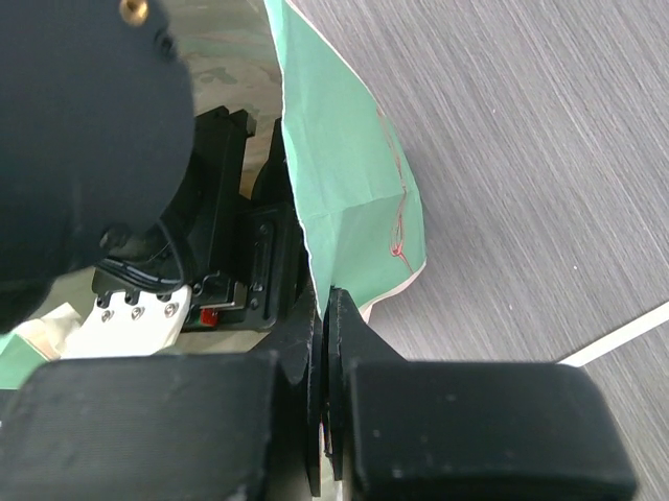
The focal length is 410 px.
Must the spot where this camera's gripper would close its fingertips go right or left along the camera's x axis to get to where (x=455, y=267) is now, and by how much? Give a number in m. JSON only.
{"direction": "right", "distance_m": 0.109}

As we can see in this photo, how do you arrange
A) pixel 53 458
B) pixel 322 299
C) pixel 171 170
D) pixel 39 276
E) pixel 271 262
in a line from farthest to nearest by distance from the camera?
pixel 271 262, pixel 322 299, pixel 171 170, pixel 39 276, pixel 53 458

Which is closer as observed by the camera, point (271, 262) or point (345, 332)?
point (345, 332)

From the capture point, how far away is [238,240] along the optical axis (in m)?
0.176

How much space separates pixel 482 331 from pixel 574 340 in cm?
7.7

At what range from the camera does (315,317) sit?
0.371ft

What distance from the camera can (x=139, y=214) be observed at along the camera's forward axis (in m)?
0.080

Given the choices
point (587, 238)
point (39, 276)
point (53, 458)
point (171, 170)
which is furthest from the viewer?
point (587, 238)

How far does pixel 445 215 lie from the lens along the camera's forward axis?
36.7 cm

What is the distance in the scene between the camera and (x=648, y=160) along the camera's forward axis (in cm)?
34.3

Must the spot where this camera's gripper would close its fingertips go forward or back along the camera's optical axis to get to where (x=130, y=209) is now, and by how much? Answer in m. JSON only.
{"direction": "back", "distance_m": 0.073}

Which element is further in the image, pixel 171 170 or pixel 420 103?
pixel 420 103

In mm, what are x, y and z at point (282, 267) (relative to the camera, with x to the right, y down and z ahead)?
(-21, 7, 164)

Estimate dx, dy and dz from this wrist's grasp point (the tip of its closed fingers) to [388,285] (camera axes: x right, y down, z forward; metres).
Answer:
(0.027, -0.001, 0.044)

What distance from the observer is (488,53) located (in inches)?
14.26

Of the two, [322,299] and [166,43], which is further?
[322,299]

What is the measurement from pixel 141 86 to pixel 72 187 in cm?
2.2

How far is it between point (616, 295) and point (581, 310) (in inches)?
1.21

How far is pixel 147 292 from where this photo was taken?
0.161 m

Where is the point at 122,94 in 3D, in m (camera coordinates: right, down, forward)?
(-0.036, -0.026, 0.069)

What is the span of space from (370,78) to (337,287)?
0.973 feet

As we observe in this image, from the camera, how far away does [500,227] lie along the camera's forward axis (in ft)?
1.182

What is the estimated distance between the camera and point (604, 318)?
347 millimetres

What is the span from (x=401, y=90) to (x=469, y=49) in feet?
0.228

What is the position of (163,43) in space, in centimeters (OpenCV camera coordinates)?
(-3.2, -3.8, 7.4)

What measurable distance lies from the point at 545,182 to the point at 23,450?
392mm

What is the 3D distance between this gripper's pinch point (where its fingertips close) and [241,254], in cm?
4.7
